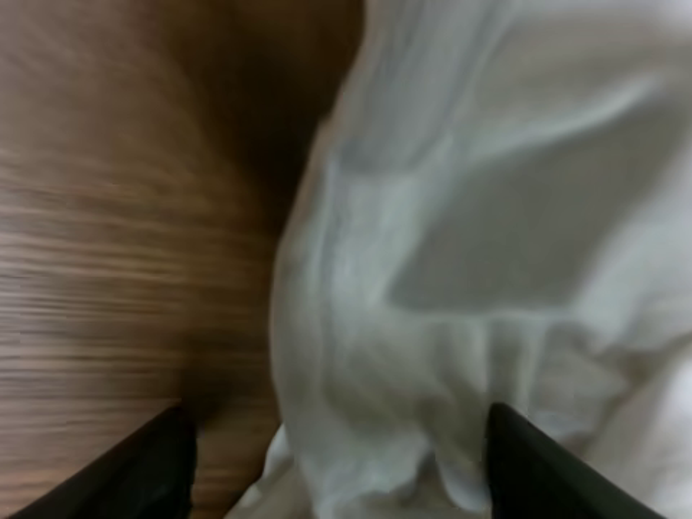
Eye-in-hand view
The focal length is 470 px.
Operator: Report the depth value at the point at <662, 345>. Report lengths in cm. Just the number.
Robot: 11.6
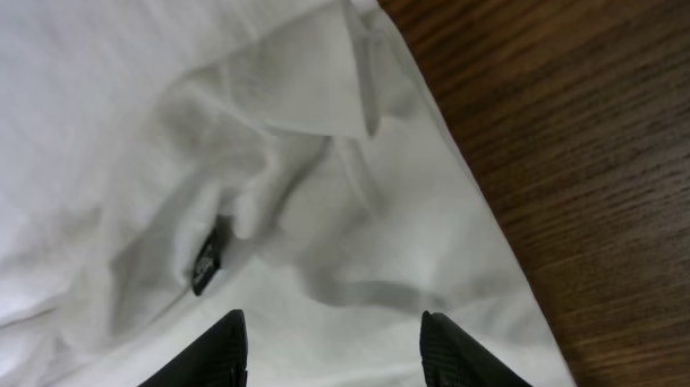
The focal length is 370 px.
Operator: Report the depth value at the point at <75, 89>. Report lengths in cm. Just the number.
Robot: 11.8
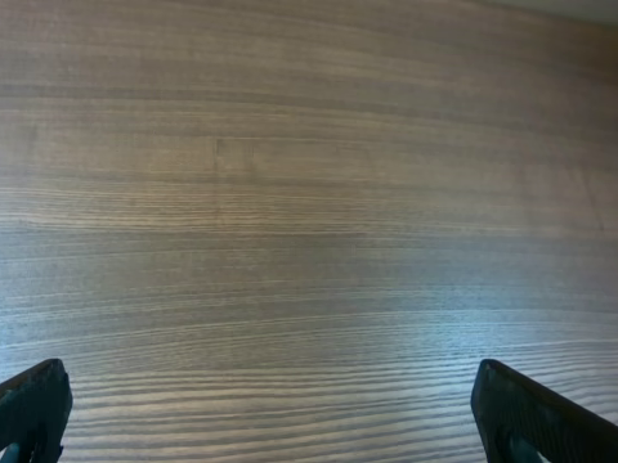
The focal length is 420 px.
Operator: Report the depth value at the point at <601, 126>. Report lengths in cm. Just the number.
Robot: 62.5
